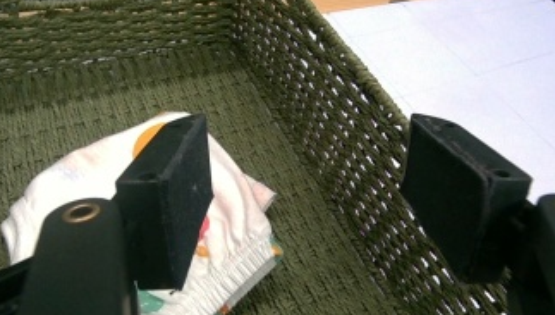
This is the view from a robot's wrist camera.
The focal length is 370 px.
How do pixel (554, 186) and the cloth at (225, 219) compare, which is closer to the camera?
the cloth at (225, 219)
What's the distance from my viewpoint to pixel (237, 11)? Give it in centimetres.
34.1 centimetres
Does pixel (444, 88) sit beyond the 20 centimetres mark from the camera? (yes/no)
yes
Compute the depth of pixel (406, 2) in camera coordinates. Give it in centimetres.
50.1 centimetres
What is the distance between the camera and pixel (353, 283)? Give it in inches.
10.0 inches
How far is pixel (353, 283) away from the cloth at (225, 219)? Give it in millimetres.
99 millimetres
